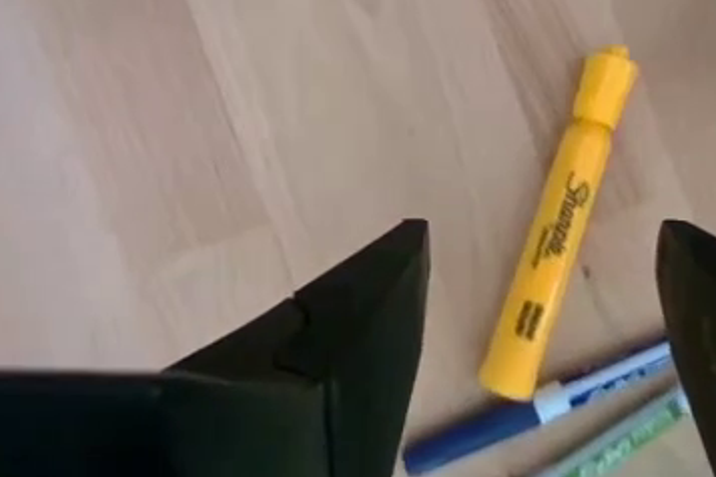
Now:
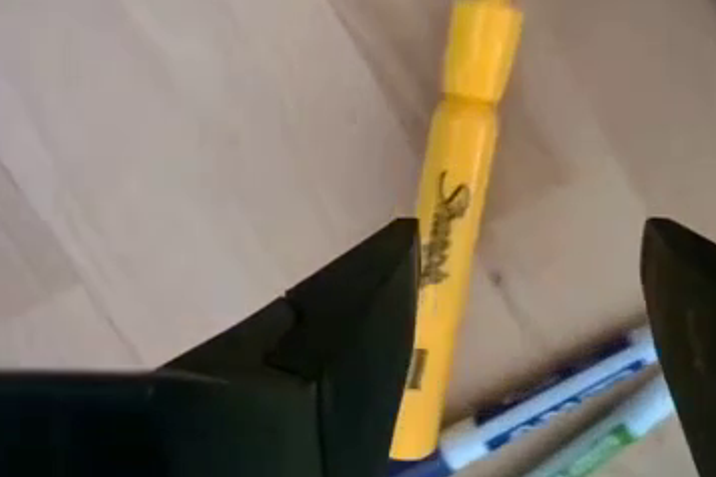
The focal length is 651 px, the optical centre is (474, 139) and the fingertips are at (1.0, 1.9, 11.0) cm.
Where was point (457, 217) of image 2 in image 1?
[578, 206]
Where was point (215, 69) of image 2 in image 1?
[408, 78]
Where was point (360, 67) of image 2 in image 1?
[511, 95]
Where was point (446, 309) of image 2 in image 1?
[560, 277]
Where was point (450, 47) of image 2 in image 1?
[583, 84]
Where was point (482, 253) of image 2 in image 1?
[584, 243]
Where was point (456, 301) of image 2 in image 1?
[567, 272]
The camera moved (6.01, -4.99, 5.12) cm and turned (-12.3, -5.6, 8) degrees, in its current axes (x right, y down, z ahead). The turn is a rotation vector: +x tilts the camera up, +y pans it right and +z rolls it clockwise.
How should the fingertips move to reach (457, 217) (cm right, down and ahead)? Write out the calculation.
Same point in image 1: (578, 206)
Lens distortion: small
With the camera's turn undone = (578, 206) rotated by (12.3, 5.6, -8) degrees = (644, 46)
Disparity in x = 644 − 457 = 187 px
Pixels from centre = 644 − 474 = 170 px
Depth = (focal length × move right − pixels from centre × move ahead) / disparity = (651 × 6.01 − 170 × 5.12) / 187 = (3912.51 − 870.4) / 187 = 3042.11 / 187 = 16.3 cm
Right of the camera = (x − centre x) × depth / focal length = (457 − 474) × 16.3 / 651 = -0.4 cm
Down from the camera = (y − centre y) × depth / focal length = (217 − 139) × 16.3 / 651 = 2.0 cm
From the fingertips = (right, down, depth) − fingertips = (-0.4, 2.0, 16.3) − (1.0, 1.9, 11.0) = (-1.4, 0.1, 5.3) cm
Would closing now pinch that exact spot? no
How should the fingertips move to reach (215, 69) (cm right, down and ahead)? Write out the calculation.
Same point in image 1: (408, 78)
Lens distortion: small
With the camera's turn undone = (408, 78) rotated by (12.3, 5.6, -8) degrees = (452, -61)
Disparity in x = 452 − 215 = 237 px
Pixels from centre = 452 − 474 = -22 px
Depth = (focal length × move right − pixels from centre × move ahead) / disparity = (651 × 6.01 − (-22) × 5.12) / 237 = (3912.51 − (-112.64)) / 237 = 4025.15 / 237 = 17.0 cm
Right of the camera = (x − centre x) × depth / focal length = (215 − 474) × 17.0 / 651 = -6.8 cm
Down from the camera = (y − centre y) × depth / focal length = (69 − 139) × 17.0 / 651 = -1.8 cm
From the fingertips = (right, down, depth) − fingertips = (-6.8, -1.8, 17.0) − (1.0, 1.9, 11.0) = (-7.8, -3.7, 6.0) cm
Would closing now pinch that exact spot? no
